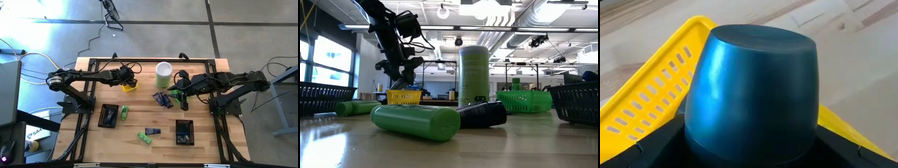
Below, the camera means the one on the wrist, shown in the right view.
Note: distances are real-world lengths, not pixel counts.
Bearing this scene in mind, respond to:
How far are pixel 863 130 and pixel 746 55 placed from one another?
0.163 meters

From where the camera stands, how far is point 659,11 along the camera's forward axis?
21.3cm

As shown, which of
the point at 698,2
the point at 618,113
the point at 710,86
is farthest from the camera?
the point at 698,2

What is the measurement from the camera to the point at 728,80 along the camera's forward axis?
2.53 inches

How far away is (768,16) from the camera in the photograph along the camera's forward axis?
8.60 inches

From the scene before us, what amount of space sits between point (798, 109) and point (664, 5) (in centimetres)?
19.1

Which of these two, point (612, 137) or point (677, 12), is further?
point (677, 12)

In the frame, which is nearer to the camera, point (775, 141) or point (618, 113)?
point (775, 141)

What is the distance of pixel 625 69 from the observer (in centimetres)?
19.4

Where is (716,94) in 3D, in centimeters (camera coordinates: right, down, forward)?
(-0.9, 0.3, 6.6)

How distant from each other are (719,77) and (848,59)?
0.172 meters

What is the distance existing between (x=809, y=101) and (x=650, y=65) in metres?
0.104

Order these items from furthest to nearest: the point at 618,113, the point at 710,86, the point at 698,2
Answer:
the point at 698,2 > the point at 618,113 > the point at 710,86

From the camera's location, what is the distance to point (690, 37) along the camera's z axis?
15.1 centimetres

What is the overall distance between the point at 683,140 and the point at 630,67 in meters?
0.134

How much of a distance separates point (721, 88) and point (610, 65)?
0.172m

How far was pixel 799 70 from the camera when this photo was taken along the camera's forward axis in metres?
0.067

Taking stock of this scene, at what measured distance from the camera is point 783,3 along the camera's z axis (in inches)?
8.81

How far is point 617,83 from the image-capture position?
190mm

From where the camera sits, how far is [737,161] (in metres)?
0.068

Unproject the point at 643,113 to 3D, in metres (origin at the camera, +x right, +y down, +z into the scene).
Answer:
(-0.069, 0.019, 0.148)

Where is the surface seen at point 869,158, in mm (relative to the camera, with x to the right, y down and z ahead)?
(33, 21, 71)

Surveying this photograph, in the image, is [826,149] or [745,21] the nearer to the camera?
[826,149]
